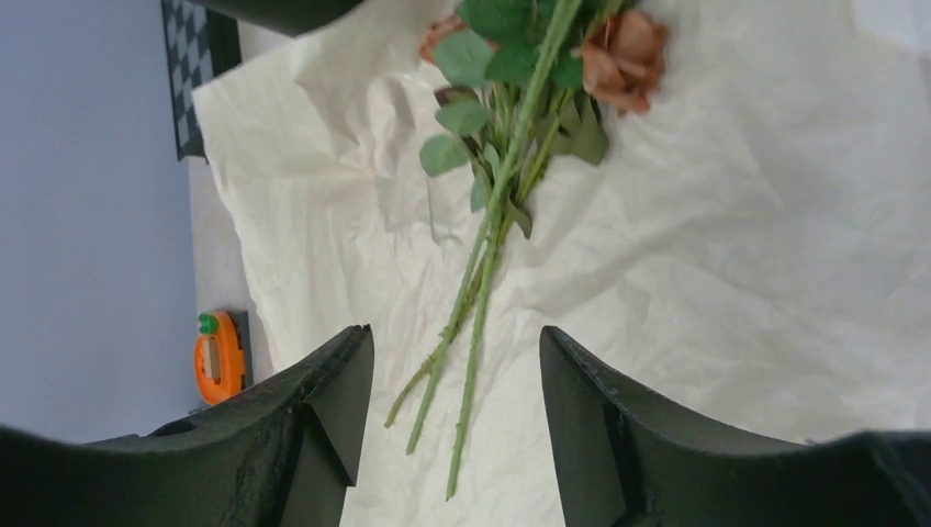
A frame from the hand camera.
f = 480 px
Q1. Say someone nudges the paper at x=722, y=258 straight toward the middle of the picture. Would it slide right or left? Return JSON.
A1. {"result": "left"}

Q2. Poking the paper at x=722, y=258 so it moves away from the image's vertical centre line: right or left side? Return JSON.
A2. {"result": "left"}

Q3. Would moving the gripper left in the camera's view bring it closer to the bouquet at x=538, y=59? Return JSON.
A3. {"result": "no"}

